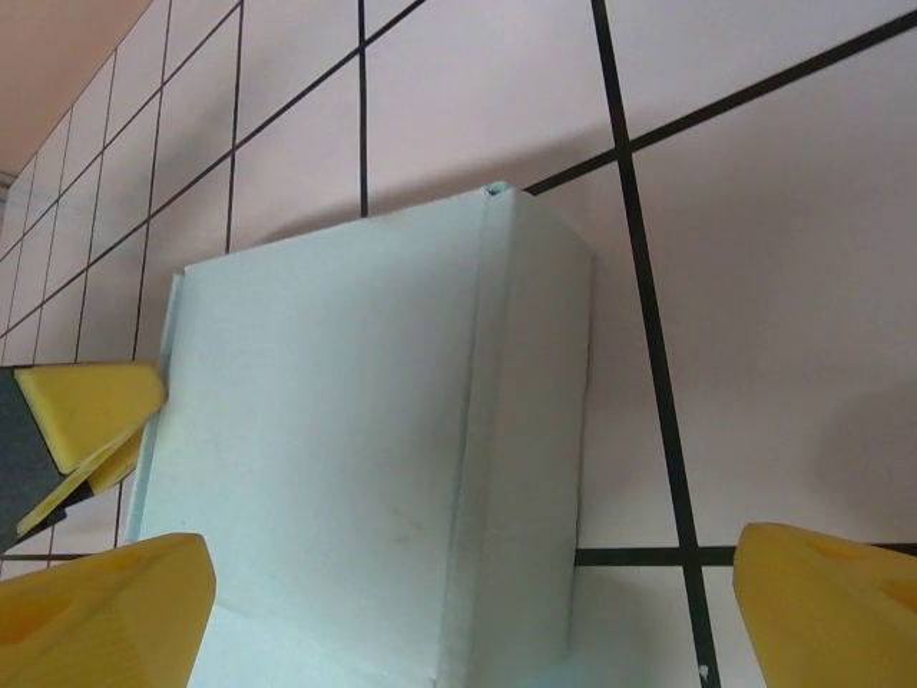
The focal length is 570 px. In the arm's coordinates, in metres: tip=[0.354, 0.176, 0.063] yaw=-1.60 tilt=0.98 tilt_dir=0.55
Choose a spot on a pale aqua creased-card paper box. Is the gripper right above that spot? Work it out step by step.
Pale aqua creased-card paper box: pixel (364, 436)
Going straight down, the gripper lands at: (611, 548)
Offset right in the image: about -0.040 m
Offset up in the image: about 0.026 m
Image right, in the arm's axes = (cos(yaw), sin(yaw)) = (cos(-1.60), sin(-1.60)) = (-0.029, -1.000)
Image up, in the arm's axes = (-sin(yaw), cos(yaw)) = (1.000, -0.029)
Move = offset right * image right + offset up * image up = -0.040 * (-0.029, -1.000) + 0.026 * (1.000, -0.029) = (0.027, 0.039) m
Target = tip + move = (0.354, 0.176) + (0.027, 0.039) = (0.381, 0.215) m
Length of the move = sqrt(0.027^2 + 0.039^2) = 0.047 m
Lined up (within 0.02 m)? 0.047 >= 0.02, so no
